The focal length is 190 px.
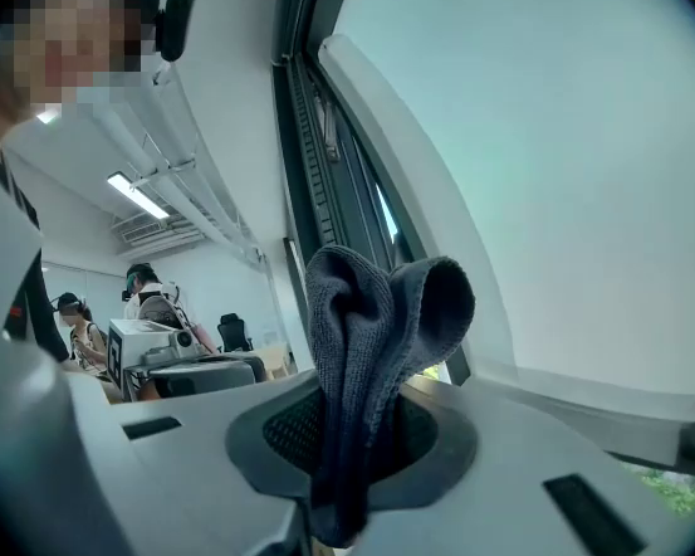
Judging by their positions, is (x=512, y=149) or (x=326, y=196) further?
(x=326, y=196)

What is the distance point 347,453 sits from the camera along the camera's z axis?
0.252 feet

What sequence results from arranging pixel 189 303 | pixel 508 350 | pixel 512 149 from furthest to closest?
pixel 189 303 > pixel 508 350 > pixel 512 149

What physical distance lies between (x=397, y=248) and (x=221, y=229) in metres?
2.028

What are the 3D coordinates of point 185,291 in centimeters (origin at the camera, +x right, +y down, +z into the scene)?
(-296.5, 23.8, 292.6)

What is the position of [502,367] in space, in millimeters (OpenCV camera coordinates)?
(247, 146, 235)

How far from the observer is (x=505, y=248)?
188 millimetres

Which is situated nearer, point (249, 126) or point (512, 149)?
point (512, 149)

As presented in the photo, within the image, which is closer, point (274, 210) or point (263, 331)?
point (274, 210)

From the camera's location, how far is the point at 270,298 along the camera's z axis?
326.3 centimetres

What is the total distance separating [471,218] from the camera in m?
0.217

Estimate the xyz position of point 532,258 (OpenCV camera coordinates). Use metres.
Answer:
(0.209, -0.022, 0.161)

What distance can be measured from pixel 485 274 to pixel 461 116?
0.687ft

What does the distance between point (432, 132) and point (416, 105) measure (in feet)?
0.171

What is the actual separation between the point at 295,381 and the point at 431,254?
0.259 metres

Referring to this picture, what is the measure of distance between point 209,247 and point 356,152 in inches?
154.38

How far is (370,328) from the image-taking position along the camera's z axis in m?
0.081

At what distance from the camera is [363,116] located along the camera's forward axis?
272 mm

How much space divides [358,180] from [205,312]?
12.343 feet

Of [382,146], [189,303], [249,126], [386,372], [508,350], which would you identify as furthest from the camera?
[189,303]

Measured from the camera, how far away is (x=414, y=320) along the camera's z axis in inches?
3.06

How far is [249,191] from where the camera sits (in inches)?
37.05

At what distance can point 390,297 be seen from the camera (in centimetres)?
8.3
